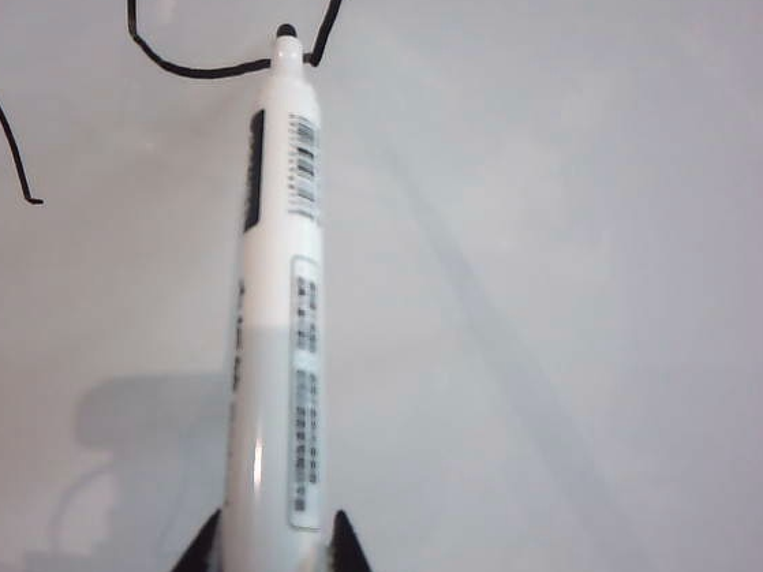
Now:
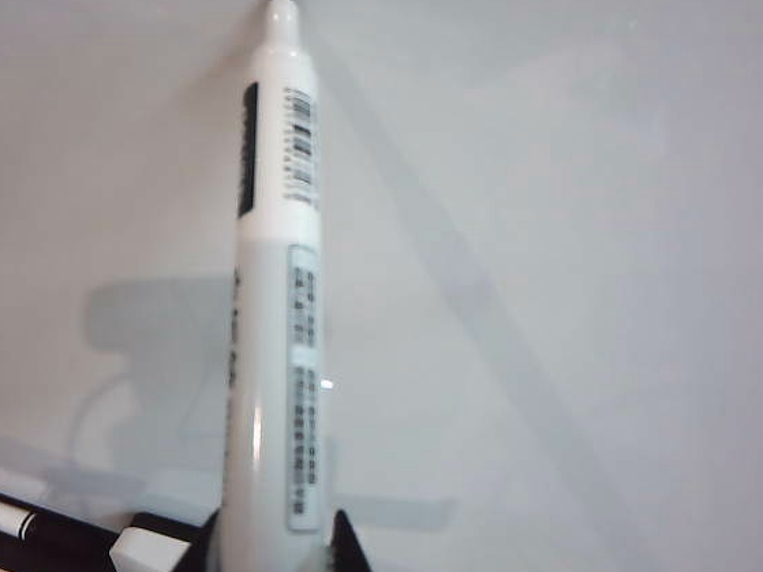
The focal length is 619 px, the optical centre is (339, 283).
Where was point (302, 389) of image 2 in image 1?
moved
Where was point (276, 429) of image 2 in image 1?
moved
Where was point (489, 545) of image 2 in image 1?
out of view
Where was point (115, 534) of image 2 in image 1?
out of view
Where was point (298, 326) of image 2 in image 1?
moved
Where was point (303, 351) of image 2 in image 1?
moved
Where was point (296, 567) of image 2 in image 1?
moved
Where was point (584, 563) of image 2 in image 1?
out of view
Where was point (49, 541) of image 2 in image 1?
out of view
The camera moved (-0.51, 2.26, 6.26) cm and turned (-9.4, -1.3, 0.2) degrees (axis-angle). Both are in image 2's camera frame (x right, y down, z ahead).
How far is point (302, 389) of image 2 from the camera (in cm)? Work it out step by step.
Same point in image 1: it moved, so can't triangulate
Estimated depth ~ 10.0 cm
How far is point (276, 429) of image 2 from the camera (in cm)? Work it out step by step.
Same point in image 1: it moved, so can't triangulate
Estimated depth ~ 9.5 cm
